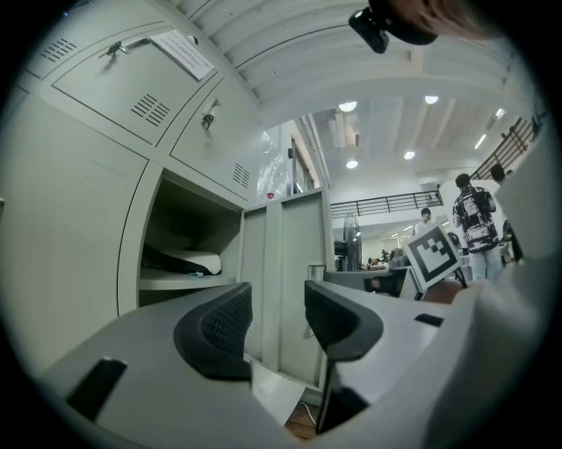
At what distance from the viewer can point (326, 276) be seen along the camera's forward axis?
0.199 meters

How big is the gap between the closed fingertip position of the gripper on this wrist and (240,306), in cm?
4.8

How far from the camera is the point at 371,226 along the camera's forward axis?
5.322 m

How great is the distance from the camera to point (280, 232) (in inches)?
11.92

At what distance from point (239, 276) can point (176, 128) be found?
1.280 feet

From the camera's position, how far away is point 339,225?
594.6 centimetres

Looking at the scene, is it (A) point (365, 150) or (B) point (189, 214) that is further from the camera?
(A) point (365, 150)

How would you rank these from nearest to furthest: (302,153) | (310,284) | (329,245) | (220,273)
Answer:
(310,284), (329,245), (220,273), (302,153)

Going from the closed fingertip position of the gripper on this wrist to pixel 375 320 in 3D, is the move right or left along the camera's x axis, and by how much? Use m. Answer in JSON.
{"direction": "right", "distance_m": 0.032}

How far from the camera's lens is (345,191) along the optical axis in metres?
5.994

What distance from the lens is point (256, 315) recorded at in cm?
28.3

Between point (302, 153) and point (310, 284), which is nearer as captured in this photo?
point (310, 284)

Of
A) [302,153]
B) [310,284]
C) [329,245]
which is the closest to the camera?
[310,284]

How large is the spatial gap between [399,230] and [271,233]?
7111 millimetres

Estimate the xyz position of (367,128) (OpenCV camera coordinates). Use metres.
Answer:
(3.003, -3.217, 3.517)

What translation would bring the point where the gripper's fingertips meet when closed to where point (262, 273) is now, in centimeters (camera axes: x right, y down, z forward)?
(-5.0, 7.2, 19.8)

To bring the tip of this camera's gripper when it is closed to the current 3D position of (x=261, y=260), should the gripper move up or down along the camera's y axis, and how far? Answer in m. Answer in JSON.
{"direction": "down", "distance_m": 0.043}

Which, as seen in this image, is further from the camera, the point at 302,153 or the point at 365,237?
the point at 365,237

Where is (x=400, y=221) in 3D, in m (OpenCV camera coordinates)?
(5.338, -0.006, 4.683)

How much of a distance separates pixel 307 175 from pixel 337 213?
240.0cm

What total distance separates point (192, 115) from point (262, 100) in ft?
4.914

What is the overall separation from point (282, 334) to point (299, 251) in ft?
0.631

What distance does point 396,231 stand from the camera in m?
4.973

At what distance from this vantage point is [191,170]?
0.244 m

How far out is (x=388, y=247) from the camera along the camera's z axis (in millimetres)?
4987

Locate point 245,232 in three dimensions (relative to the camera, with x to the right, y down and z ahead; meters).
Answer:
(-0.101, 0.033, 0.377)

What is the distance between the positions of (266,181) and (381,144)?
580.6cm
